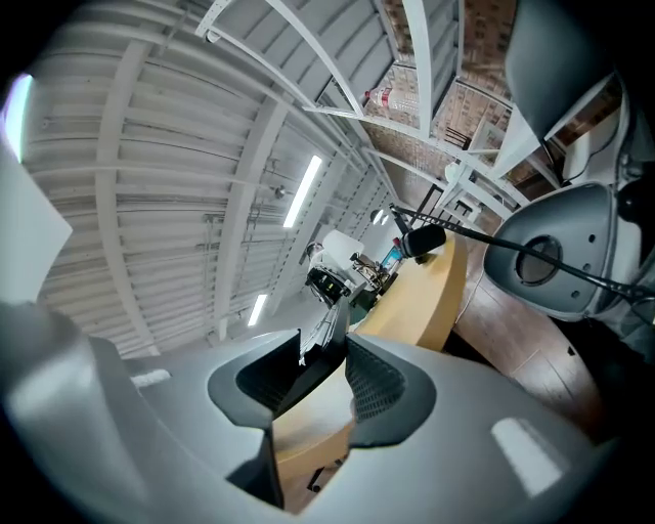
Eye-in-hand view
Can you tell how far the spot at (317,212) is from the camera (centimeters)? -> 341.8
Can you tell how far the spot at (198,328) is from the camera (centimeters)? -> 265.0
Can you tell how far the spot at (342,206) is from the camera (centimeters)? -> 419.6
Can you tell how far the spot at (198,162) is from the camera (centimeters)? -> 126.0
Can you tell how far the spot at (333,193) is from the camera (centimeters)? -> 352.6
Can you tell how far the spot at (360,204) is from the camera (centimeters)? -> 429.2
